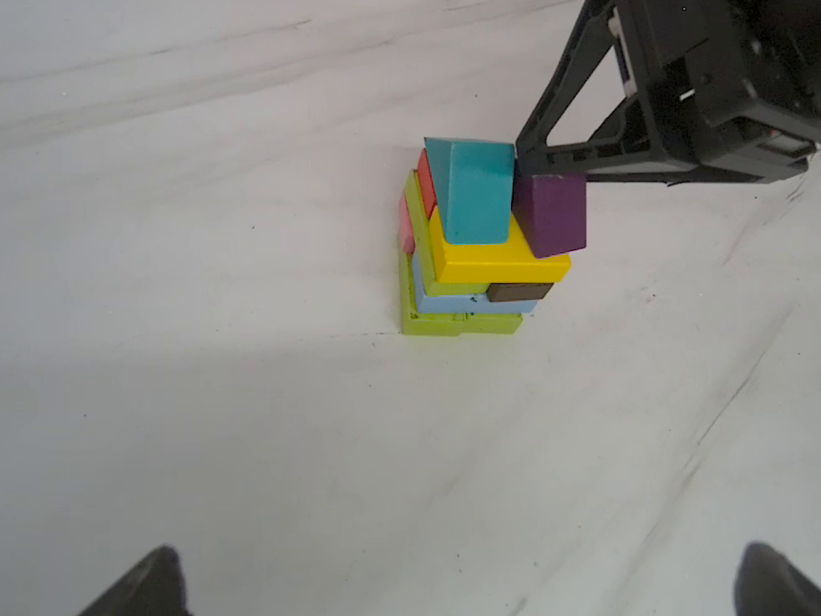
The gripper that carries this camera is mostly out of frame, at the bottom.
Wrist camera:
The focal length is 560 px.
[request] what in-plane offset gets the end effector aligned with the red block near [423, 170] in the wrist cam view
(in centimeters)
[reply] 1.5 to the left, 0.3 up
[request] Robot self-check: advance 25 cm in gripper direction; still short of the purple block near [551, 198]? Answer yes or no.
[reply] No
[request] With 9 cm more along my pointing direction, would I still be short of the red block near [423, 170]? Answer yes or no.
[reply] Yes
[request] Relative to where the hand is now, is the purple block near [551, 198] left or right?
[reply] right
[request] How big is the sideways gap from the hand to the teal block near [473, 166], and which way, in centimeters?
[reply] 0.7 to the right
